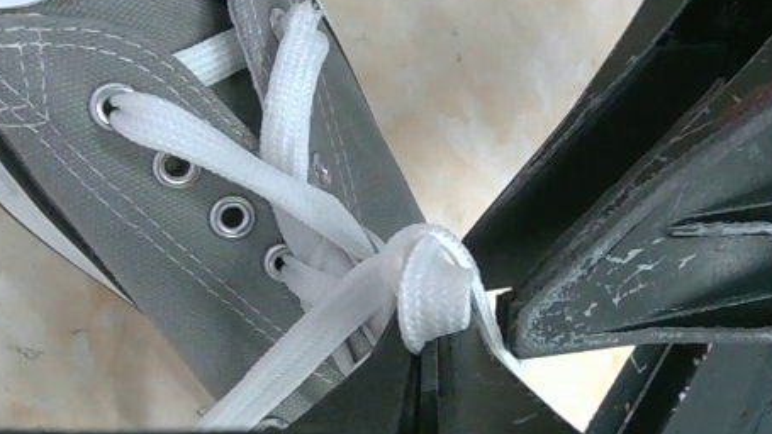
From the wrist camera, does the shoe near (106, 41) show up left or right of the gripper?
left

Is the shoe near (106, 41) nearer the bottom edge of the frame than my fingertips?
no

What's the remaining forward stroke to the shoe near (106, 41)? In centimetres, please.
3.1

